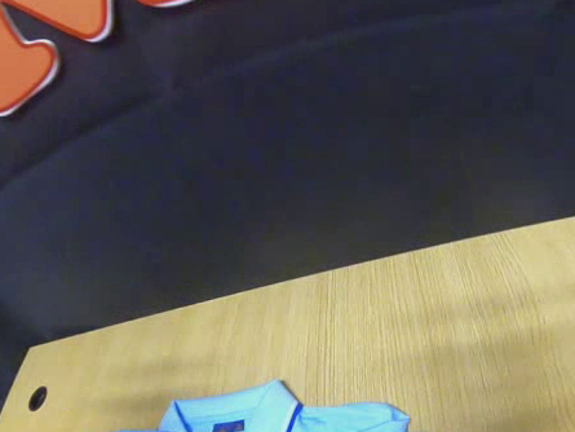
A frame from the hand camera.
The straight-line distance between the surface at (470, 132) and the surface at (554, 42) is 12 centimeters.
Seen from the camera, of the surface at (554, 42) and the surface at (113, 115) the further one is the surface at (113, 115).
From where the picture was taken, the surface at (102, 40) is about 29 centimeters away.
